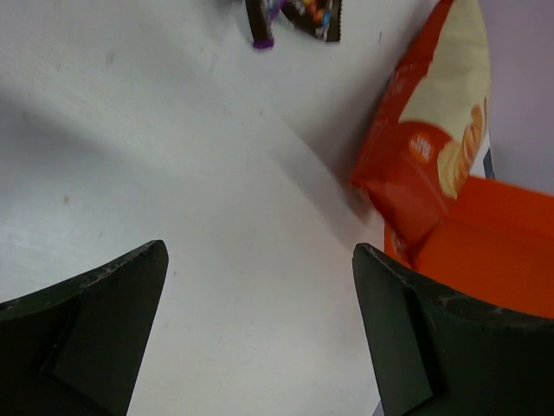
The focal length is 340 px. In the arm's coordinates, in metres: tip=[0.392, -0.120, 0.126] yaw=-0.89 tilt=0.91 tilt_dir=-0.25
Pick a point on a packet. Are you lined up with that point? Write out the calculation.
Packet: pixel (429, 126)
Spot straight below the gripper: (145, 193)
Error right in the image ≈ 0.212 m
Error up in the image ≈ 0.030 m
Image right, in the arm's axes = (cos(yaw), sin(yaw)) = (cos(-0.89), sin(-0.89)) = (0.629, -0.777)
Image up, in the arm's axes = (-sin(yaw), cos(yaw)) = (0.777, 0.629)
Move = error right × image right + error up × image up = 0.212 × (0.629, -0.777) + 0.030 × (0.777, 0.629) = (0.157, -0.146) m
Goal = tip + move = (0.392, -0.120) + (0.157, -0.146) = (0.549, -0.266) m
Distance to move = √(0.157² + (-0.146)²) = 0.214 m
Lined up (within 0.02 m)? 0.214 ≥ 0.02, so no
